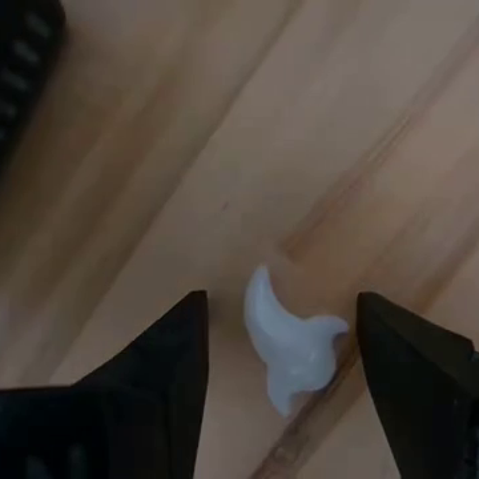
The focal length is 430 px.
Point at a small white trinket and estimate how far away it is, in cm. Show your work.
Position in the image: (290, 351)
Endpoints: (243, 320), (331, 380)
Apparent span = sqrt((331 - 243)^2 + (380 - 320)^2) = 107 px
True span ≈ 2.6 cm
Depth = focal length * true span / apparent span = 430 * 2.6 / 107 = 10.4 cm
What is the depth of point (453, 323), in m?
0.103
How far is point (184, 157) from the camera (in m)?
0.107
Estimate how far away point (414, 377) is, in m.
0.078
